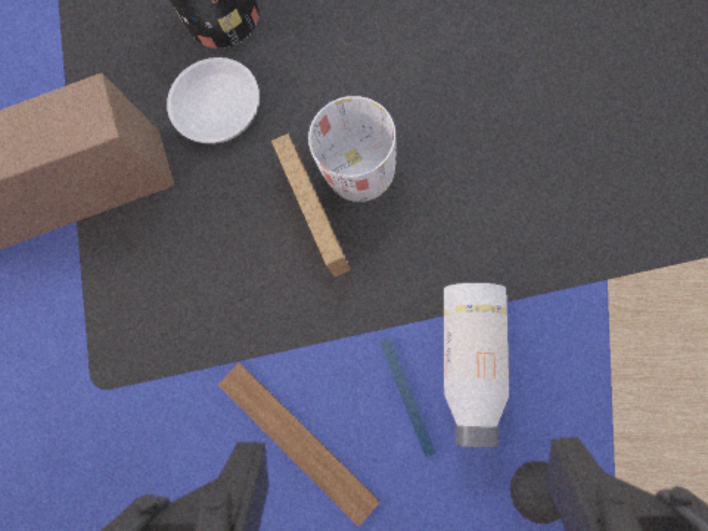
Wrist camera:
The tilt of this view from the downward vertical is 15°.
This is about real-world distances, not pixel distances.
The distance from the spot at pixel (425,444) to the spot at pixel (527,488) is 0.08 metres.
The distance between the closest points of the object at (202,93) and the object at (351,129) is 0.07 metres.
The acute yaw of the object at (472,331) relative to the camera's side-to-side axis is 88°.
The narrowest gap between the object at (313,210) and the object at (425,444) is 0.06 metres.
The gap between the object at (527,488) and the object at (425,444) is 0.05 metres.
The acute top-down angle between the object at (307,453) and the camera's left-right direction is 43°.
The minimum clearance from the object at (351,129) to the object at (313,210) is 0.01 metres.
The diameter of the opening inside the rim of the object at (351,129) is 0.06 metres.
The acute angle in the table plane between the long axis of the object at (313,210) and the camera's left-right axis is 66°.
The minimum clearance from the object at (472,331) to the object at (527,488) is 0.02 metres.
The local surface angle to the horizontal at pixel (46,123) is 0°.
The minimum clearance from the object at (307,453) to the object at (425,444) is 0.04 metres.
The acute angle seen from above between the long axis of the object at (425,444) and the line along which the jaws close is 69°.
